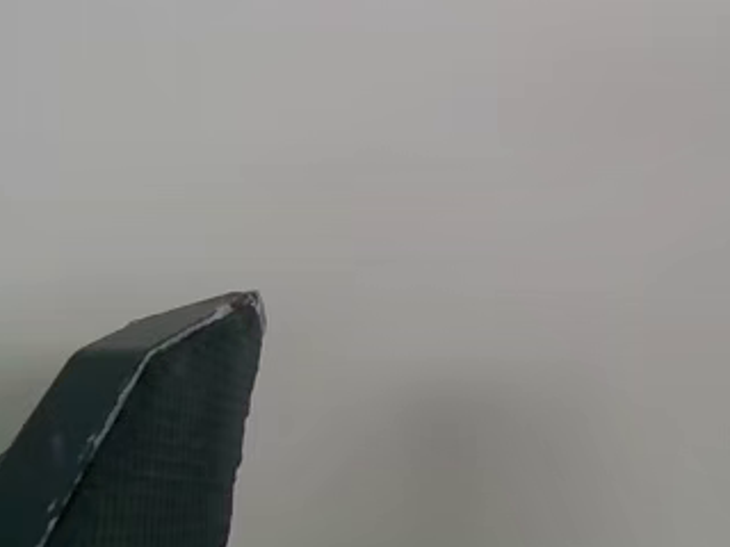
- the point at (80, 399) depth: 2.9 inches
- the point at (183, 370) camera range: 3.3 inches
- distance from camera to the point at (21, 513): 2.6 inches
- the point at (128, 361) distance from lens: 3.0 inches
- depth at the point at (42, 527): 2.5 inches
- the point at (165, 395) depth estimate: 3.1 inches
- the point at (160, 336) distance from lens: 3.2 inches
